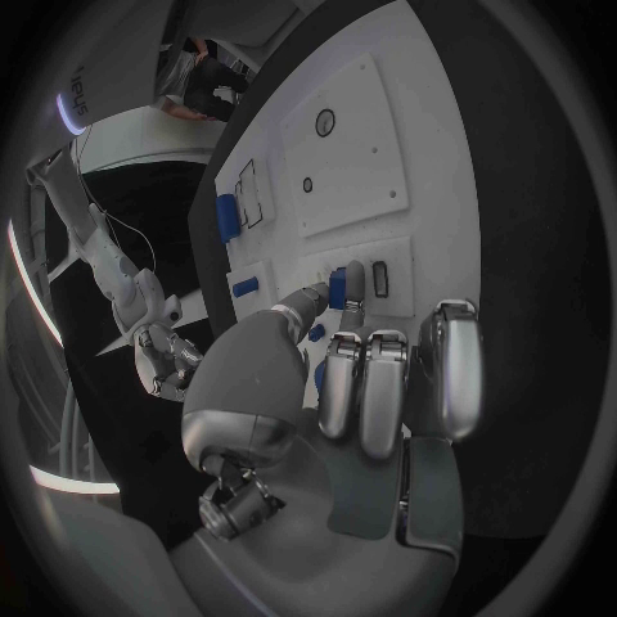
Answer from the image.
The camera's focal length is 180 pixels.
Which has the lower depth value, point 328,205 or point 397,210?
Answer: Point 397,210
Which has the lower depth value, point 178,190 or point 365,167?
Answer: Point 365,167
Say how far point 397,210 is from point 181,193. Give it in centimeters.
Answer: 181.8 centimetres
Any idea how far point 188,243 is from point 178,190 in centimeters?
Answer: 41.1 centimetres
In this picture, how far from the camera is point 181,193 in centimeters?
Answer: 119.7 centimetres
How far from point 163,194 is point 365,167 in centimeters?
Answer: 179.2 centimetres
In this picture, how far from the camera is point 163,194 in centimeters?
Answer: 108.2 centimetres
